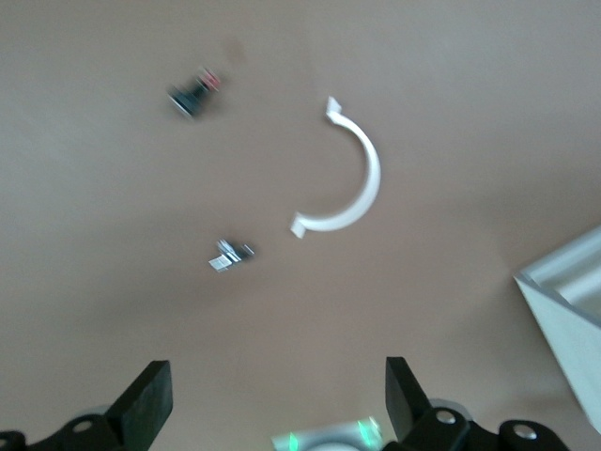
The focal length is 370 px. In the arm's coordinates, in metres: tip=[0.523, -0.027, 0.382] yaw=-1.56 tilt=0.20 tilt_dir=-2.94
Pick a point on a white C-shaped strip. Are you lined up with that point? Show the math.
White C-shaped strip: at (360, 206)
Where the gripper would land: (285, 199)
Error right in the image ~ 0.108 m
Error up in the image ~ -0.011 m
Image right, in the arm's axes = (cos(yaw), sin(yaw)) = (cos(-1.56), sin(-1.56)) = (0.011, -1.000)
Image up, in the arm's axes = (-sin(yaw), cos(yaw)) = (1.000, 0.011)
Move = error right * image right + error up * image up = 0.108 * (0.011, -1.000) + (-0.011) * (1.000, 0.011) = (-0.010, -0.108) m
Target = tip + move = (0.523, -0.027) + (-0.010, -0.108) = (0.513, -0.135) m
Length of the move = sqrt((-0.010)**2 + (-0.108)**2) = 0.108 m
Lined up (within 0.02 m)? 0.108 >= 0.02, so no
